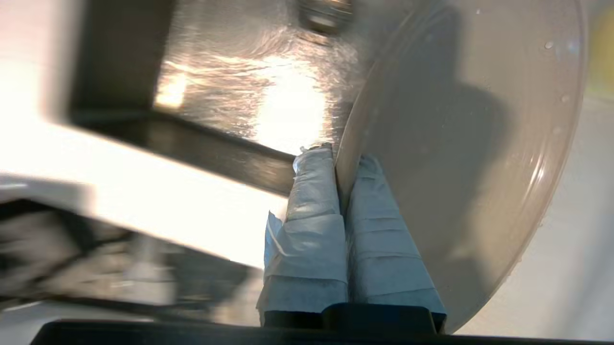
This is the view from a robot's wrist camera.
Input: How far is the spot at pixel (547, 229) away from the spot at pixel (530, 266) in centimeters?
Output: approx. 4.7cm
Input: What depth does the camera see the spot at pixel (589, 104) at in centimeters?
Output: approx. 34.3cm
Input: How far is the spot at pixel (591, 194) away from the spot at pixel (34, 186) in centimeters?
Output: approx. 67.5cm
Input: How far away does the spot at pixel (553, 286) sit from the point where this was shot in centimeters?
Output: approx. 35.1cm
Input: Quick one: depth of the spot at pixel (547, 229) in centimeters?
Output: approx. 34.9cm
